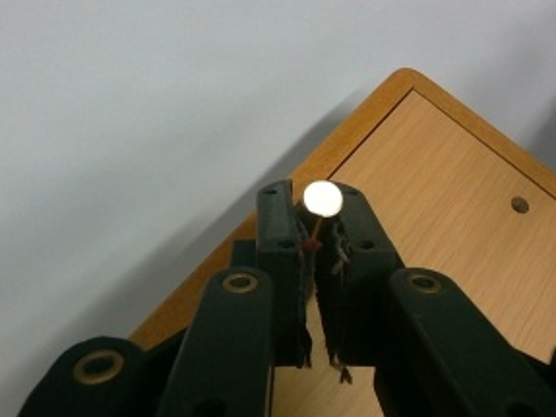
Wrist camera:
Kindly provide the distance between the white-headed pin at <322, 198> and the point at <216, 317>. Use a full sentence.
The segment joining the white-headed pin at <322, 198> and the point at <216, 317> has a length of 1.4 inches.

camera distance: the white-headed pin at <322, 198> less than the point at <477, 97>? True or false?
true

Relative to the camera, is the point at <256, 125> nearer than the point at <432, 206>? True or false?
false

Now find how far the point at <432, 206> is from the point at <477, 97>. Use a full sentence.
The Euclidean distance from the point at <477, 97> to the point at <432, 206> measures 4.0 inches.

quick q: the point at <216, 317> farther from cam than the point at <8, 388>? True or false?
false

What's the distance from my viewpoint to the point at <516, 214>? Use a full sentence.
Along the camera's viewing axis, the point at <516, 214> is 5.2 inches out.

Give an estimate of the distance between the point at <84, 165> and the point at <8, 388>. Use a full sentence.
A straight line from the point at <84, 165> to the point at <8, 388> would be 2.7 inches long.

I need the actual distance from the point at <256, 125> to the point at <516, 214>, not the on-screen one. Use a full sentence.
The distance separating the point at <256, 125> and the point at <516, 214> is roughly 3.7 inches.

